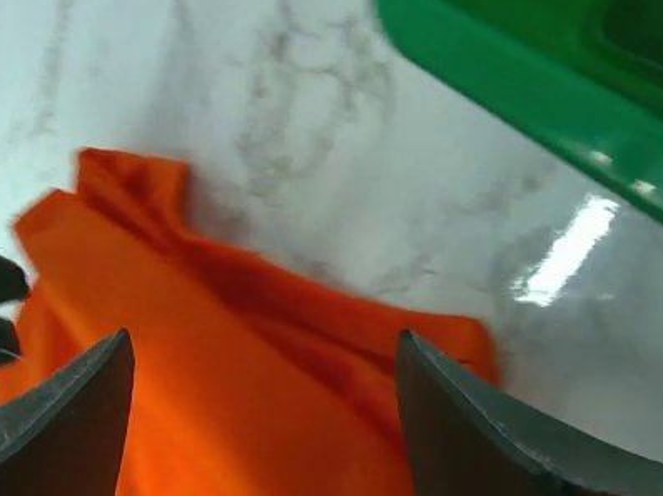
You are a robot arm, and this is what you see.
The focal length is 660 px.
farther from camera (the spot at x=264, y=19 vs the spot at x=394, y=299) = spot at x=264, y=19
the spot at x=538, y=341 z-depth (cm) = 17
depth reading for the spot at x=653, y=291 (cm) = 15
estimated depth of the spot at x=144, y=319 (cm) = 21
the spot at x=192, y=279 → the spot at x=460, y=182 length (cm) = 10
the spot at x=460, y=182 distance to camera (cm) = 18
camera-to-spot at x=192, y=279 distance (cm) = 22
